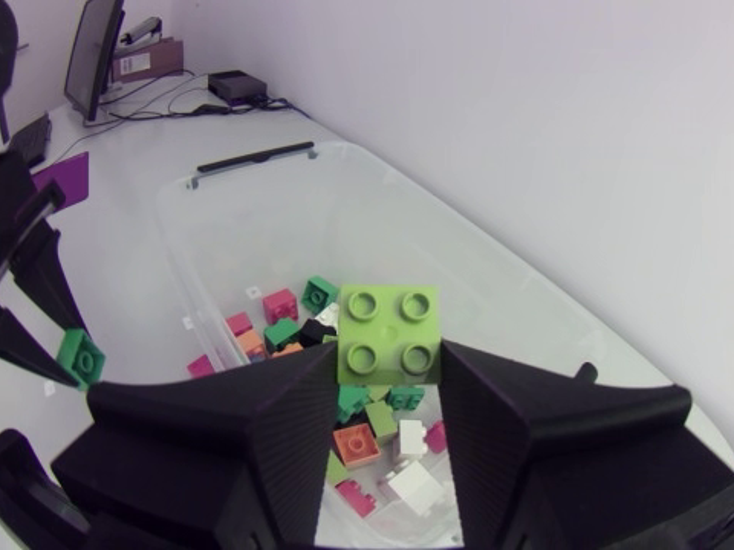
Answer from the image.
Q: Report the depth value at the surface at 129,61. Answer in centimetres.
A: Relative to the camera, the surface at 129,61 sits at a depth of 139.8 cm.
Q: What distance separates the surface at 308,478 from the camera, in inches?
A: The distance between the lens and the surface at 308,478 is 2.7 in.
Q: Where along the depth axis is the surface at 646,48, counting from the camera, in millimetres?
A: Looking through the camera, the surface at 646,48 is about 256 mm away.
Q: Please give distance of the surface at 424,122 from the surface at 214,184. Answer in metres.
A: A straight line from the surface at 424,122 to the surface at 214,184 would be 0.449 m long.
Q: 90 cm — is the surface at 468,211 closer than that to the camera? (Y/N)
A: Y
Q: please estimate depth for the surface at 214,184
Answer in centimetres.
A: Looking through the camera, the surface at 214,184 is about 25.7 cm away.
